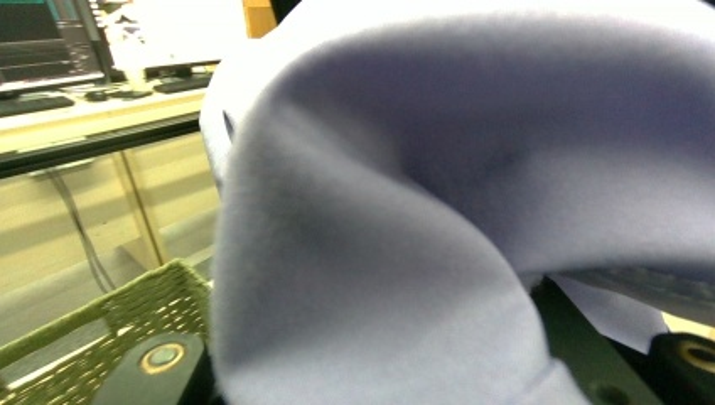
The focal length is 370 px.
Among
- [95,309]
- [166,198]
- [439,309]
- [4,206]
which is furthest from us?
[166,198]

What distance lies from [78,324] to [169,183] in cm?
121.7

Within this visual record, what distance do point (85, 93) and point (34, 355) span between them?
142.2 cm

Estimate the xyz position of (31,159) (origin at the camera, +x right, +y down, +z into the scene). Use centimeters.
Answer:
(-74.5, -9.9, 82.8)

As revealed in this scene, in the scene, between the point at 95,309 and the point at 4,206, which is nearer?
the point at 95,309

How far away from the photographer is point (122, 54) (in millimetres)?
1545

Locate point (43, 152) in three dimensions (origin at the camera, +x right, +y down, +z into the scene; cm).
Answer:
(-73.1, -11.6, 84.2)

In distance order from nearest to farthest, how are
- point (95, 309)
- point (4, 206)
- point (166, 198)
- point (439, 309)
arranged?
point (439, 309) → point (95, 309) → point (4, 206) → point (166, 198)

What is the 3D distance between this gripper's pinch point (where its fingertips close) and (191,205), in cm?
159.6

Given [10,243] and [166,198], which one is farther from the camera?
[166,198]

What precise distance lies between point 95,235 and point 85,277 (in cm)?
14.4

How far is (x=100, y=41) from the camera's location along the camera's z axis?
5.013 feet

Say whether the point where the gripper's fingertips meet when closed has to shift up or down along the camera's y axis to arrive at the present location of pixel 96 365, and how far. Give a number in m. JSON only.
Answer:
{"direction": "down", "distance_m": 0.158}

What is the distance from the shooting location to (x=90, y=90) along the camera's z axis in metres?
1.477

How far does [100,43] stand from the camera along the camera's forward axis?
5.028ft

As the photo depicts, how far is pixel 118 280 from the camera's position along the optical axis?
1320mm

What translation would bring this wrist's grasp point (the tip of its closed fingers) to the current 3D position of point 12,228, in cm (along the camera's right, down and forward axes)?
(-102.9, 6.9, 96.0)

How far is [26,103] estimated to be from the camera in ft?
4.192

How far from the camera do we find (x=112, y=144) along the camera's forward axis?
96.3 centimetres

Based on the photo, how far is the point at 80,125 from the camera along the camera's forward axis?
1.175m

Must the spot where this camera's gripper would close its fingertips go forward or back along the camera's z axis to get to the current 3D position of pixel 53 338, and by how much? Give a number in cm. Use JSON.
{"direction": "forward", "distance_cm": 22.0}

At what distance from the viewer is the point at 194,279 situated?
38.9 cm

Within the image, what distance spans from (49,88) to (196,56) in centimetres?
60.8

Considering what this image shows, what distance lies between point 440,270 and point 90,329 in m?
0.420

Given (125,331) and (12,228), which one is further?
(12,228)

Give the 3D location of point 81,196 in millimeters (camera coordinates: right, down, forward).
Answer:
(-901, -21, 1185)

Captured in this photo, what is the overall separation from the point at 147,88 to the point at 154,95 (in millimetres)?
132
